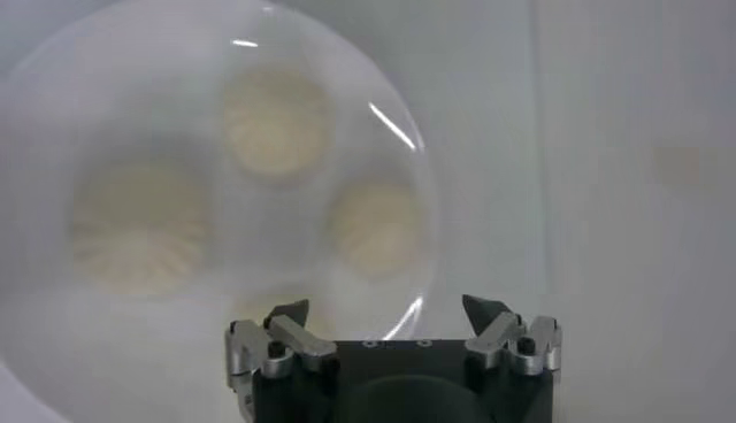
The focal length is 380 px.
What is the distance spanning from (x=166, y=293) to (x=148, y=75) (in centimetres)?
14.4

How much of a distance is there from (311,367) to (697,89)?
0.39 meters

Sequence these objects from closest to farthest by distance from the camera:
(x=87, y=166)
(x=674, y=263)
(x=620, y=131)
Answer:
(x=87, y=166)
(x=674, y=263)
(x=620, y=131)

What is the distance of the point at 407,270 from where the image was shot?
340 millimetres

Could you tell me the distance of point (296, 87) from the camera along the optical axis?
0.29m

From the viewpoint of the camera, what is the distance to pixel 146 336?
245 mm

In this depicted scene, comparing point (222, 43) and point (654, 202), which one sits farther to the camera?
point (654, 202)

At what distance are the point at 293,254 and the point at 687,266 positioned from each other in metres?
0.34

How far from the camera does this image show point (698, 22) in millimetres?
324

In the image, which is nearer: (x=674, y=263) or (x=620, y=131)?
(x=674, y=263)

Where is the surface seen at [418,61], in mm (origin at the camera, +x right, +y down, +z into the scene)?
(46, -152, 365)

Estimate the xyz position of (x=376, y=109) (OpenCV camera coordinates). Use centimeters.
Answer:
(0.5, -9.2, 31.9)

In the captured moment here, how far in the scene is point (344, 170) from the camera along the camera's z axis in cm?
31.6

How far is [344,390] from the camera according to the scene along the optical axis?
13.6 centimetres

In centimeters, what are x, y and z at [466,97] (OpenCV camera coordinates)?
(9.9, -12.6, 39.2)

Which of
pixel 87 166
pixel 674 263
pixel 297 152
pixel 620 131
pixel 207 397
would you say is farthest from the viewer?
pixel 620 131

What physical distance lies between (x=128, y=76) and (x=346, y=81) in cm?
15.3

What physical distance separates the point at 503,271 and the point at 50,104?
40.1 centimetres

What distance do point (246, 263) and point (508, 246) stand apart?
0.28 m

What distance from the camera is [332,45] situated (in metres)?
0.30

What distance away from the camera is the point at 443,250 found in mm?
370

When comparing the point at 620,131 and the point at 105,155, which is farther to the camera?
the point at 620,131

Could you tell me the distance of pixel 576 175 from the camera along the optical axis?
0.42 metres
